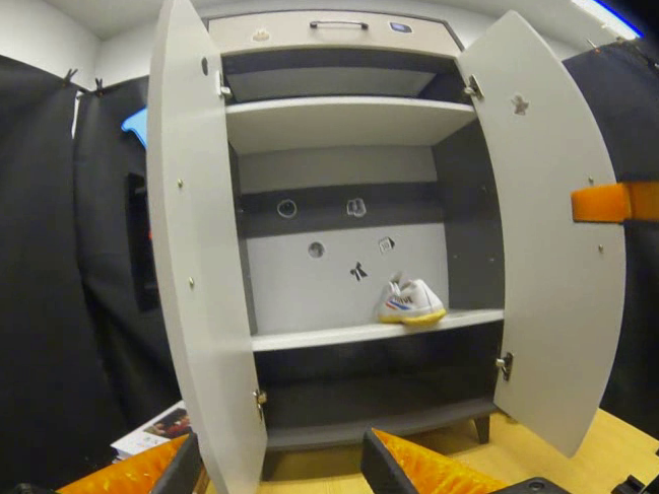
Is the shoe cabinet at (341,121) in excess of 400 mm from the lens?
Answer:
Yes
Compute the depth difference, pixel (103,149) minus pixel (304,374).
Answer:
157 mm
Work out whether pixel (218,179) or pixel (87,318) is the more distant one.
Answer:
Pixel (87,318)
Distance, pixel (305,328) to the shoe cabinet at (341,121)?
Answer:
511 mm
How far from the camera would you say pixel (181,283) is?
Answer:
228 mm
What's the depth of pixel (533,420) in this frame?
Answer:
367 mm
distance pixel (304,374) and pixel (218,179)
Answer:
513 mm
